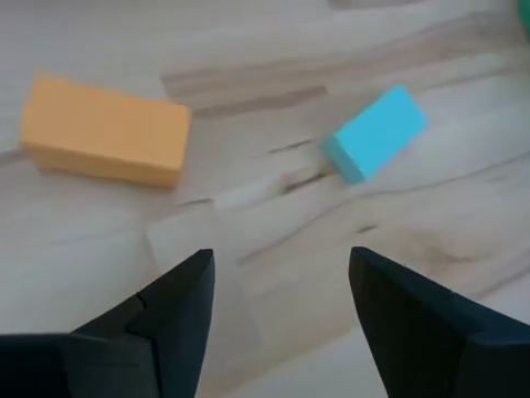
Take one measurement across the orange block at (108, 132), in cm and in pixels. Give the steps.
Real span ≈ 6.1 cm
Endpoints: (22, 119), (186, 145)
Span in the image = √((186 − 22)² + (145 − 119)²) = 166 px
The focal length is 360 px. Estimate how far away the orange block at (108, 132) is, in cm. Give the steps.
Depth = focal length × real span ÷ span in the image = 360 × 6.1 ÷ 166 = 13.2 cm
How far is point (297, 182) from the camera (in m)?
0.193
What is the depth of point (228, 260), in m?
0.174
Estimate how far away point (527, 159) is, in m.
0.249
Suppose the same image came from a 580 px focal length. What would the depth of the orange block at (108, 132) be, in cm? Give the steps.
Depth = focal length × real span ÷ span in the image = 580 × 6.1 ÷ 166 = 21.3 cm
